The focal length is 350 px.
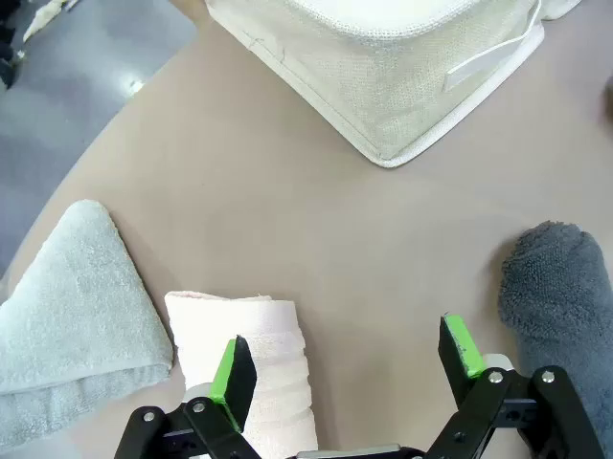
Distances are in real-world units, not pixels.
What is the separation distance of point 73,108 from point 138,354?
2.011 m

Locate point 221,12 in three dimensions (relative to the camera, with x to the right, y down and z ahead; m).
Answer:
(-0.078, -0.210, 0.276)

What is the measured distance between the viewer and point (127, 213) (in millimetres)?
299

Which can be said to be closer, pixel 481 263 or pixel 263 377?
pixel 263 377

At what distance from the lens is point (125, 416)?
27.6cm

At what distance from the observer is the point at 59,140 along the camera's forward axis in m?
1.592

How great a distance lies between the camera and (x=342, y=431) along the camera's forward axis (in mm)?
231

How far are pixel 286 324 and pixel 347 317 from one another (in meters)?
0.053

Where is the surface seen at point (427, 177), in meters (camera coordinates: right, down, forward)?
(0.089, -0.041, 0.238)

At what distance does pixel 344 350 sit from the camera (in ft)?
0.782

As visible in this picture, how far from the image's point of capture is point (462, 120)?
9.31 inches

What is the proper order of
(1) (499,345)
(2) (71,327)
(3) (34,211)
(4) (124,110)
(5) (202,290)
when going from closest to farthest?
(2) (71,327), (1) (499,345), (5) (202,290), (4) (124,110), (3) (34,211)

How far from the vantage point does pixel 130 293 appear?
24.7 centimetres

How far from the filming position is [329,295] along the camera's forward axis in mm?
246

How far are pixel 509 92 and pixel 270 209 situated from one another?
216 mm

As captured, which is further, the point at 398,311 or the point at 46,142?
the point at 46,142

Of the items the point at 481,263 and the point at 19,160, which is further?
the point at 19,160

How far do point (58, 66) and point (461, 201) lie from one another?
8.484 ft

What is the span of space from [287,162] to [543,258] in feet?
0.635

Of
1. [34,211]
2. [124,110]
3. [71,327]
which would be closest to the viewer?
[71,327]

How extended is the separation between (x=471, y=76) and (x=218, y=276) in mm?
235

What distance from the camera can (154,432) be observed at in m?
0.079

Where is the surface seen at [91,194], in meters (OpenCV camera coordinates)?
(-0.223, -0.041, 0.315)
